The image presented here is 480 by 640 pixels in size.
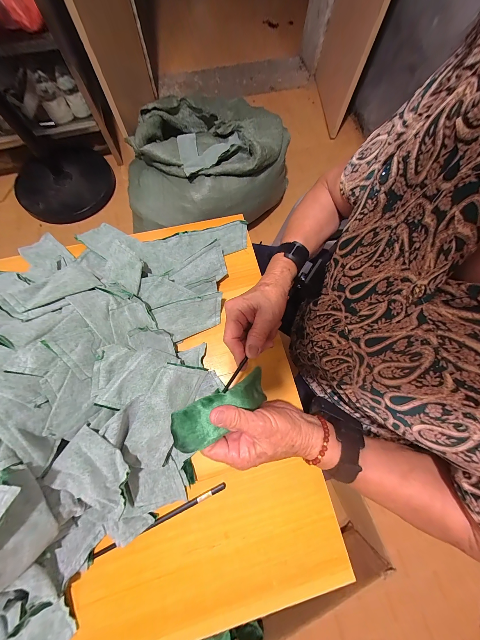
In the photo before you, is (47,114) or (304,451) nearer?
(304,451)

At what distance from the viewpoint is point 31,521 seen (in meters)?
0.231

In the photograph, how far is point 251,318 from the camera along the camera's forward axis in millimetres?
305

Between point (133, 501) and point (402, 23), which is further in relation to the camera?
point (402, 23)

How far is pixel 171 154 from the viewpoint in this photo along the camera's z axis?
782mm

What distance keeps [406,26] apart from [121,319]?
5.386ft

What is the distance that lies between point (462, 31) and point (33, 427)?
61.61 inches

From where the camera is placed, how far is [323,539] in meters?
0.310

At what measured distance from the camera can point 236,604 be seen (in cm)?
28.8

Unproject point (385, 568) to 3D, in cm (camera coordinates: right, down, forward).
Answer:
(35.4, 60.4, 55.8)

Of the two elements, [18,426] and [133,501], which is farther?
[133,501]

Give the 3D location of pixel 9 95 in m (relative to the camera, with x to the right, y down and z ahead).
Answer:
(-0.826, -0.805, 0.825)

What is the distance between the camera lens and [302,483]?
32.9cm

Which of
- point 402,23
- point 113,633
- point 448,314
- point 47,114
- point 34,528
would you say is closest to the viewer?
point 448,314

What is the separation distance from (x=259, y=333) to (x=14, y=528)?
0.313 metres

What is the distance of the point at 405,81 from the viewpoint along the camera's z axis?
102.8cm

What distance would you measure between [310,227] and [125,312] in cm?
31.2

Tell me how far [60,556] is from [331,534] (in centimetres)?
33.9

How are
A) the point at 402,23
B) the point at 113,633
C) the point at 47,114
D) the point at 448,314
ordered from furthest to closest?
the point at 402,23 → the point at 47,114 → the point at 113,633 → the point at 448,314

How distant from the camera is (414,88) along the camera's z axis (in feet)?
3.339

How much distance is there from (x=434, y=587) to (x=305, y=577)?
871 millimetres

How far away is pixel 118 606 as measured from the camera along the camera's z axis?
284mm

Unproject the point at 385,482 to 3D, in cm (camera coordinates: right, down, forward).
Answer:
(15.7, 17.6, 24.9)
